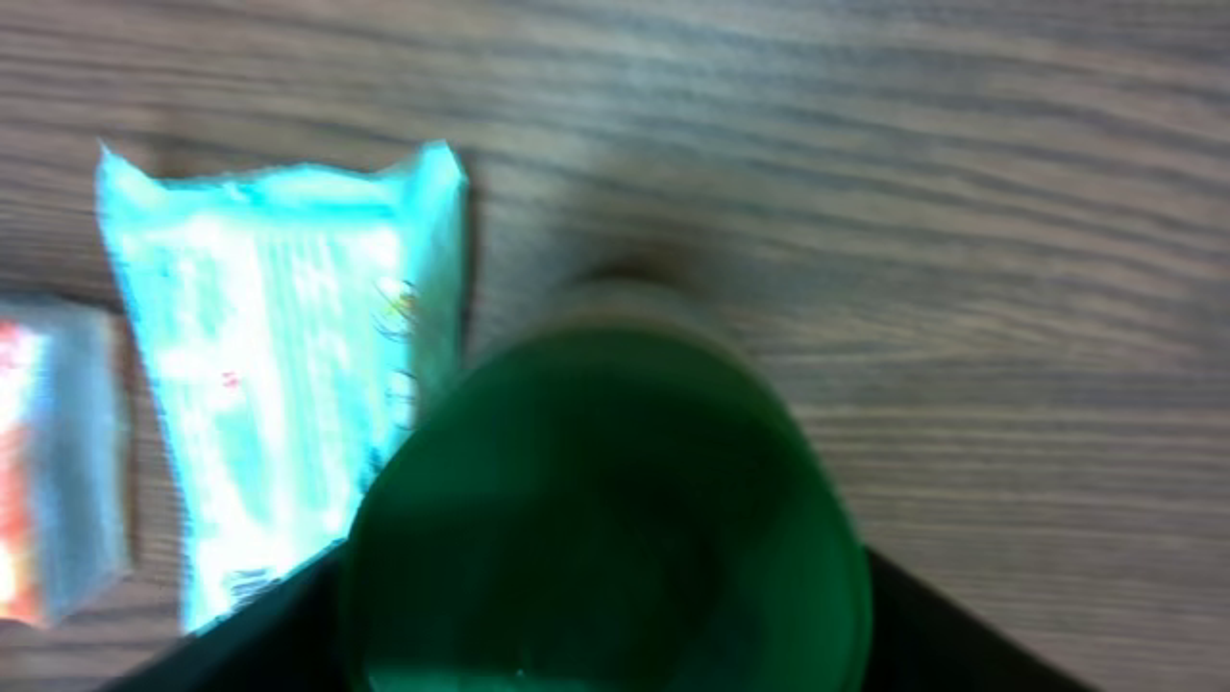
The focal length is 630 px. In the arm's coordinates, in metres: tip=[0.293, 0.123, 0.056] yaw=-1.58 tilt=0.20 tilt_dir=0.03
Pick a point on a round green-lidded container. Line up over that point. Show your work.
Round green-lidded container: pixel (604, 546)
Where the gripper would land: (608, 572)
Gap right in the image ≈ 0.000 m
Gap up in the image ≈ 0.015 m
Image right, in the arm's axes = (cos(yaw), sin(yaw)) = (cos(-1.58), sin(-1.58)) = (-0.009, -1.000)
Image up, in the arm's axes = (-sin(yaw), cos(yaw)) = (1.000, -0.009)
Move = gap right × image right + gap up × image up = 0.000 × (-0.009, -1.000) + 0.015 × (1.000, -0.009) = (0.015, 0.000) m
Goal = tip + move = (0.293, 0.123) + (0.015, 0.000) = (0.308, 0.123) m
Length of the move = √(0.015² + 0.000²) = 0.015 m
Lined up to begin with (within 0.02 m)? 0.015 < 0.02, so yes
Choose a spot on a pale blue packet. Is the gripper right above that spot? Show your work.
Pale blue packet: pixel (293, 266)
Where the gripper would land: (608, 572)
Gap right in the image ≈ -0.066 m
Gap up in the image ≈ 0.042 m
Image right, in the arm's axes = (cos(yaw), sin(yaw)) = (cos(-1.58), sin(-1.58)) = (-0.009, -1.000)
Image up, in the arm's axes = (-sin(yaw), cos(yaw)) = (1.000, -0.009)
Move = gap right × image right + gap up × image up = -0.066 × (-0.009, -1.000) + 0.042 × (1.000, -0.009) = (0.043, 0.066) m
Goal = tip + move = (0.293, 0.123) + (0.043, 0.066) = (0.336, 0.189) m
Length of the move = √(0.043² + 0.066²) = 0.079 m
Lined up (within 0.02 m)? 0.079 ≥ 0.02, so no
